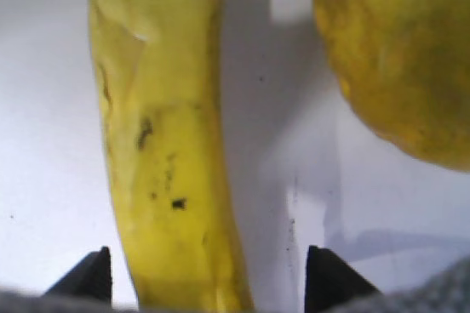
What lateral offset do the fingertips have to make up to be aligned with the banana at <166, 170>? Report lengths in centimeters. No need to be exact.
1 cm to the left
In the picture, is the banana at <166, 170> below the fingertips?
no
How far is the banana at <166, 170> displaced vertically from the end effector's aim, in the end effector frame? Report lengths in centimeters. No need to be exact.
4 cm up
